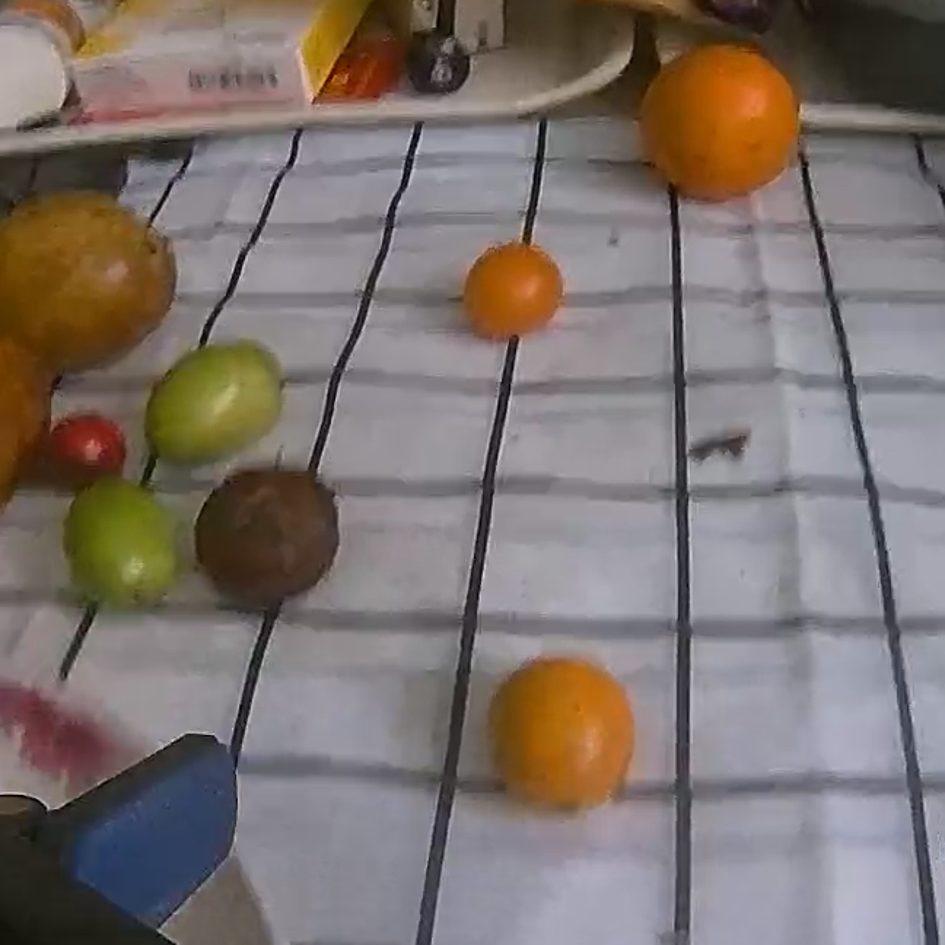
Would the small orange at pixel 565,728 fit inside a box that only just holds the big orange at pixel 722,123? yes
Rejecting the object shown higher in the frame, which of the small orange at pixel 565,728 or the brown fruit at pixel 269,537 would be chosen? the small orange
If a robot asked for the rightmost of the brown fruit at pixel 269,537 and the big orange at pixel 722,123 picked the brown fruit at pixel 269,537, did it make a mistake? yes
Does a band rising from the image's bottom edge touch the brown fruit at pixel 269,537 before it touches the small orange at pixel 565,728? no
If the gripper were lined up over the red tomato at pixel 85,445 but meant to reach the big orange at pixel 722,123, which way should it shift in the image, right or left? right
